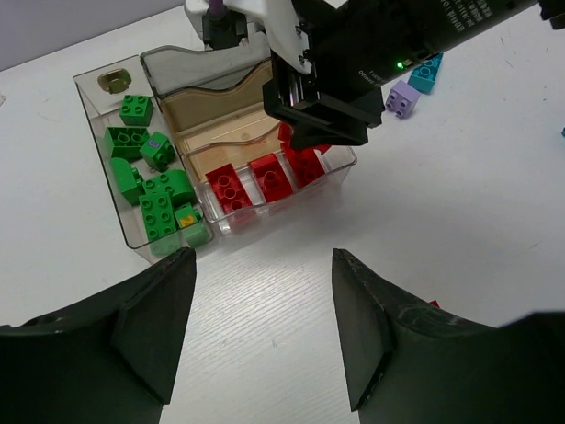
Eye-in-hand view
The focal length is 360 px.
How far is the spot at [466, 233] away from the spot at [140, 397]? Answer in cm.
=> The 3D distance between the spot at [466, 233] and the spot at [140, 397] comes to 39.2 centimetres.
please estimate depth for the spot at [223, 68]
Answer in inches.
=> From the lens, the spot at [223, 68] is about 19.0 inches away.
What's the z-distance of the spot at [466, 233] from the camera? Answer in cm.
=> The spot at [466, 233] appears at a camera distance of 40.0 centimetres.
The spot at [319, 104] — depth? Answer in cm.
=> From the lens, the spot at [319, 104] is about 23.4 centimetres away.
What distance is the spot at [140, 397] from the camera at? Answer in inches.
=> The spot at [140, 397] sits 3.5 inches from the camera.
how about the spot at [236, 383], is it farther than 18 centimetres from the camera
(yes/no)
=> yes
